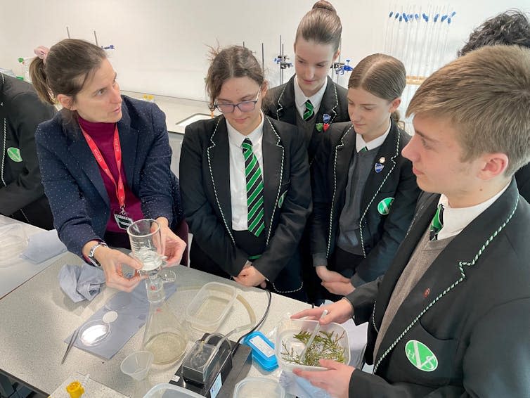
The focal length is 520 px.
<question>is the clear plastic tub at (299, 346) nearer to camera compared to the id badge on lanyard at (106, 170)</question>
<answer>Yes.</answer>
<question>From the camera's point of view, is the green plant sprig at (315, 349) or the green and white striped tie at (254, 190) farther away?</question>
<answer>The green and white striped tie.</answer>
<question>How far into the scene is pixel (446, 152), counting from the camera?</question>
<answer>~1.04 meters.</answer>
<question>Of pixel (100, 129) and pixel (52, 337), is the latter farther from the camera?</question>
<answer>No.</answer>
